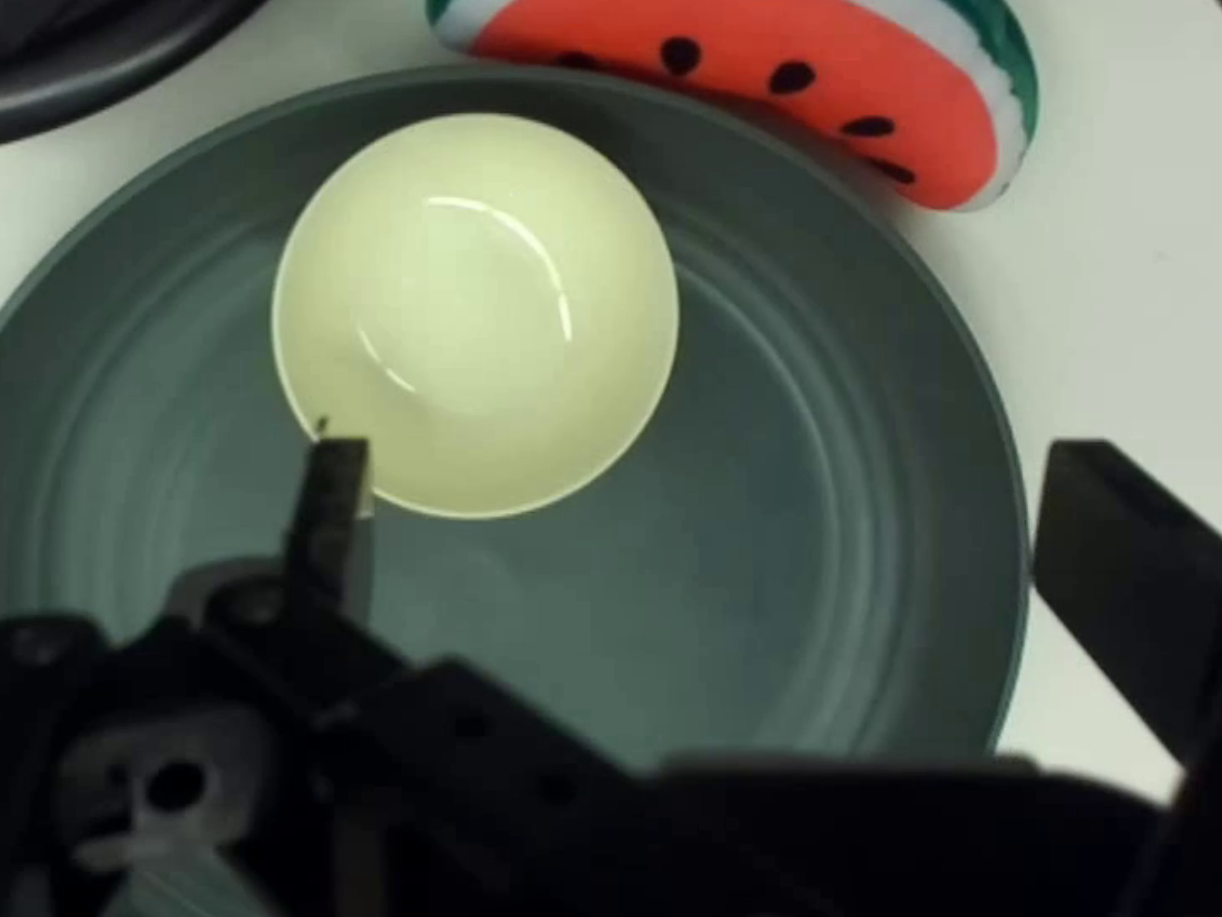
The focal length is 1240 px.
> I want to know how far the small cream bowl at (473, 303) is from the plush watermelon slice at (777, 31). Round it. Answer in a sentence.
Measured point to point, the small cream bowl at (473, 303) and the plush watermelon slice at (777, 31) are 9 centimeters apart.
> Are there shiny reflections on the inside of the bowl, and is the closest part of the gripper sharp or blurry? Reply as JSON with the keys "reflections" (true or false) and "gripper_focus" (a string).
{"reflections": true, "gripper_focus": "blurry"}
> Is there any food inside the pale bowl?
No, the pale bowl is empty.
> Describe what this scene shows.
A pale cream bowl sits inside a large, round grey-green dish on a white surface, with a watermelon-slice toy lying just beyond the rim. Dark gripper parts fill much of the lower part of the view and the right side. Part of a black, curved object shows in the top left corner.
> width of the small cream bowl at (473, 303)? Round it. Answer in a sentence.
In reality, the small cream bowl at (473, 303) is 9 centimeters wide.
